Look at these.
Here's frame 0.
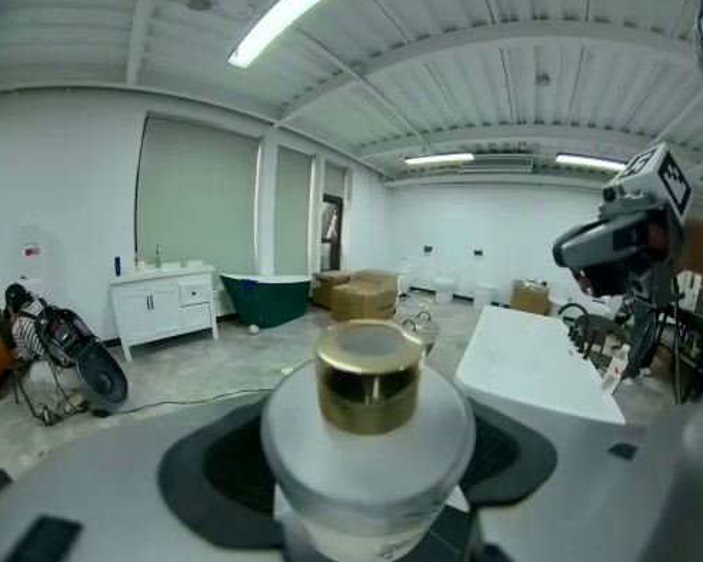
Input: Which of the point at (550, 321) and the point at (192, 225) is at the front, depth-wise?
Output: point at (550, 321)
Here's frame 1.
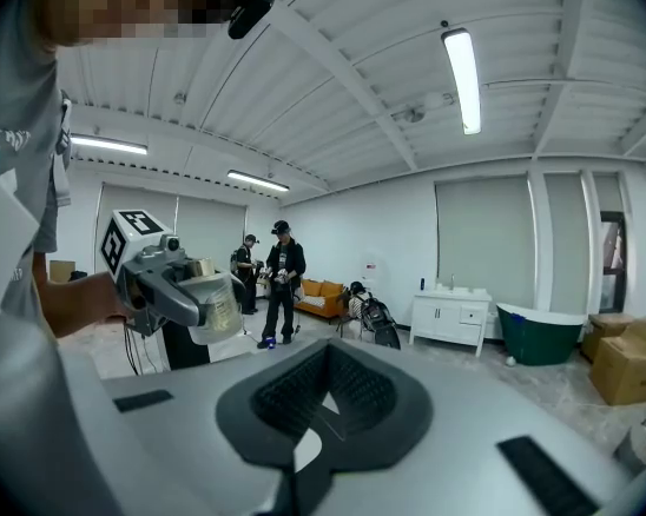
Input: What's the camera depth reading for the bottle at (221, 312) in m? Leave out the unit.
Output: 0.18
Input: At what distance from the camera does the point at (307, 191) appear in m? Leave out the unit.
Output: 4.23
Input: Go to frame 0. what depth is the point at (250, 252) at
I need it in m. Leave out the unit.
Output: 2.91
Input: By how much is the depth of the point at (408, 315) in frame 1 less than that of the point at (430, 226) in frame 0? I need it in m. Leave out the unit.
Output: 1.86
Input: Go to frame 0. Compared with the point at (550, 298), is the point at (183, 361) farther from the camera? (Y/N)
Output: N
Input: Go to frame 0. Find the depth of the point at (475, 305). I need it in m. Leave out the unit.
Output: 3.68
